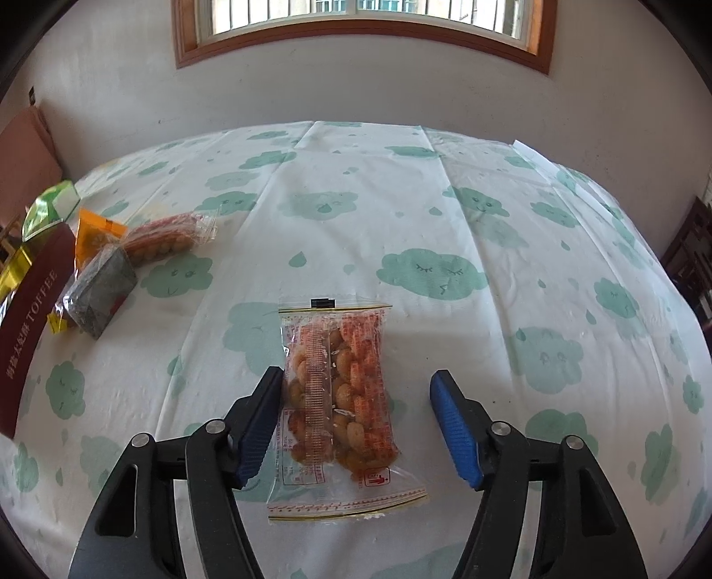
In terms of distance to the camera, which is greater: the surface at x=237, y=344 or the surface at x=284, y=426? Answer: the surface at x=237, y=344
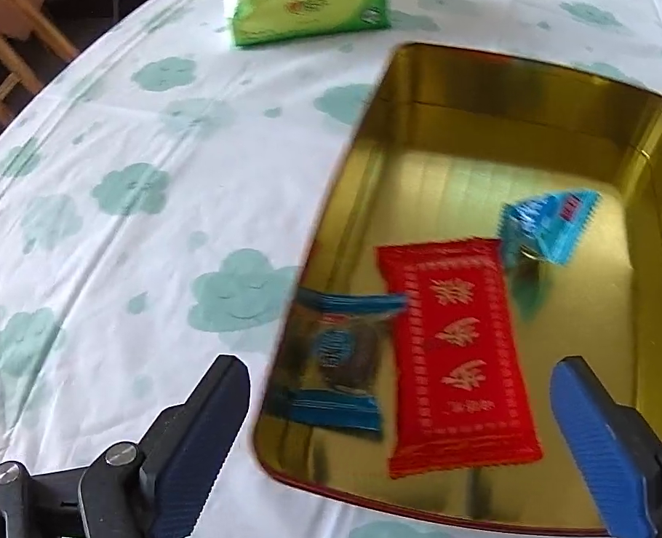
In terms of distance to the camera, which is greater: the surface at x=66, y=136 or the surface at x=582, y=153? Answer: the surface at x=66, y=136
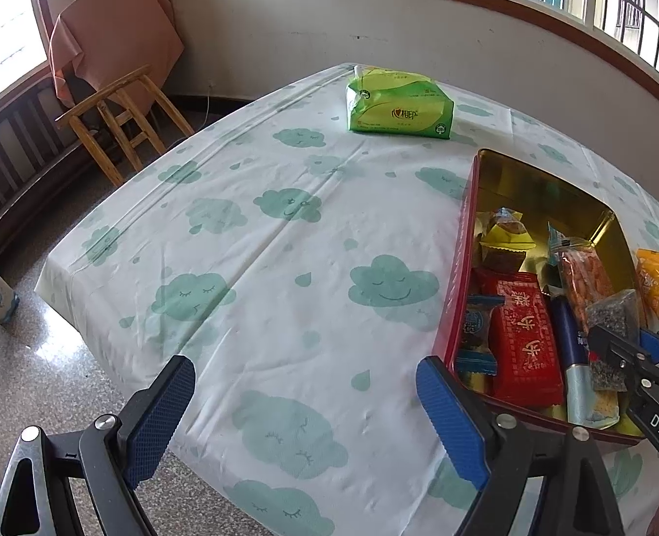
In terms of distance to the camera, which is greater: the surface at x=301, y=254 or the surface at x=473, y=444? Answer: the surface at x=301, y=254
